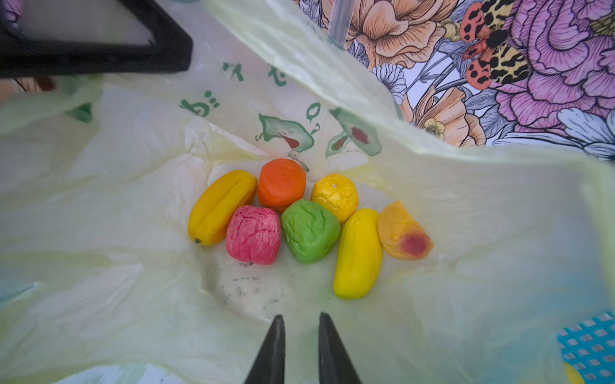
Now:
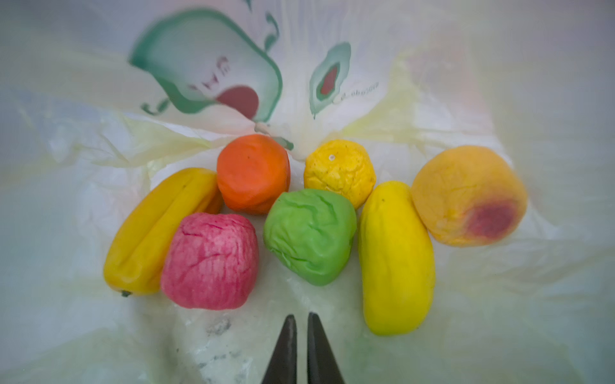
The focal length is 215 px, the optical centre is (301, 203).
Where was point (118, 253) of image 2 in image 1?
[198, 214]
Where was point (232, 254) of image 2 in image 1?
[272, 231]
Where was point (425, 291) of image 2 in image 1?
[369, 274]
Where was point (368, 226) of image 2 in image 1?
[346, 233]
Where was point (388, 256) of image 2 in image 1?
[353, 252]
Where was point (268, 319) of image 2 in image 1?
[276, 275]
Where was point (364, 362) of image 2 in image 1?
[328, 310]
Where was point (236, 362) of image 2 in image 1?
[254, 293]
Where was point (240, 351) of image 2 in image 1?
[257, 288]
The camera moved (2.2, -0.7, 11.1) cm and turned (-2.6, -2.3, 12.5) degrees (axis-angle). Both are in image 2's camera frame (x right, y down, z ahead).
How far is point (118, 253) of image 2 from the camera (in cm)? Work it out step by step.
In image 1: (198, 214)
Lens distortion: small
Without the rotation = (198, 214) rotated by (2.6, 2.3, -12.5) degrees = (212, 225)
Parallax in x = 212 - 118 = 94 px
Pixels from centre = 212 - 301 = -89 px
Depth = (focal length * move right - pixels from centre * move ahead) / parallax = (215 * 2.2 - (-89) * 11.1) / 94 = (473 - (-987.9)) / 94 = 1460.9 / 94 = 15.5 cm
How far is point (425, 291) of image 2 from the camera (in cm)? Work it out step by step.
In image 1: (369, 274)
Lens distortion: small
Without the rotation = (369, 274) rotated by (2.6, 2.3, -12.5) degrees = (390, 247)
Parallax in y = 247 - 291 = -44 px
Pixels from centre = 247 - 203 = 44 px
Depth = (focal length * move down - pixels from centre * move ahead) / parallax = (215 * (-0.7) - 44 * 11.1) / (-44) = (-150.5 - 488.4) / (-44) = -638.9 / (-44) = 14.5 cm
